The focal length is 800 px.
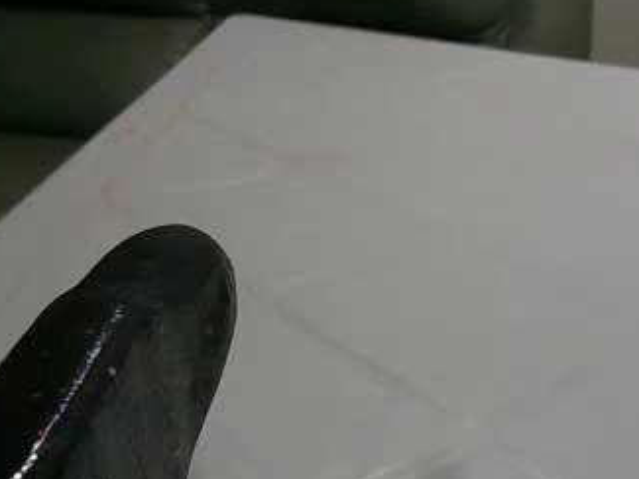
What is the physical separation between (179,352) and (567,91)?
2.319 feet

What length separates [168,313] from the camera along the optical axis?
0.268 ft

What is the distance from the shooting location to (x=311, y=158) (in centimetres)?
48.7

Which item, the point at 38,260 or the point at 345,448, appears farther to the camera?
the point at 38,260

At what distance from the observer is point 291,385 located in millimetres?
281

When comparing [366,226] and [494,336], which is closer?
[494,336]

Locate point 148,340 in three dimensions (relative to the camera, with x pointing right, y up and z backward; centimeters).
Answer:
(-1.6, -0.9, -7.7)

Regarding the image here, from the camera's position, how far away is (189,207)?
0.41m

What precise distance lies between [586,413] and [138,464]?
0.762ft

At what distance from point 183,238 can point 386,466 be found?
0.17 m

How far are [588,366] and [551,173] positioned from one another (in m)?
0.22

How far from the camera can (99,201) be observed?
15.88 inches

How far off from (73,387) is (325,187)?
38.2 cm

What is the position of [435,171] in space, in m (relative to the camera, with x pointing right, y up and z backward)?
(0.071, 0.042, -0.480)

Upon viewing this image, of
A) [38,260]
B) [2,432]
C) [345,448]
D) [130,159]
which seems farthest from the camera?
[130,159]

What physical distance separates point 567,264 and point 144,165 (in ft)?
0.77

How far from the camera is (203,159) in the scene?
0.47 metres

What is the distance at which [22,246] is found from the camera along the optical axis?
0.35m

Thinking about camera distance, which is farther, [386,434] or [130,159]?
[130,159]

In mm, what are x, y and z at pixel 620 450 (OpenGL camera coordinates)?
(100, -71, -259)

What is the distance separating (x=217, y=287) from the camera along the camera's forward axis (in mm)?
94

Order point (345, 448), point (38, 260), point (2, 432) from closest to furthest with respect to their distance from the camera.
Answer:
point (2, 432)
point (345, 448)
point (38, 260)

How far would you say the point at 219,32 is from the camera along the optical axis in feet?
2.55
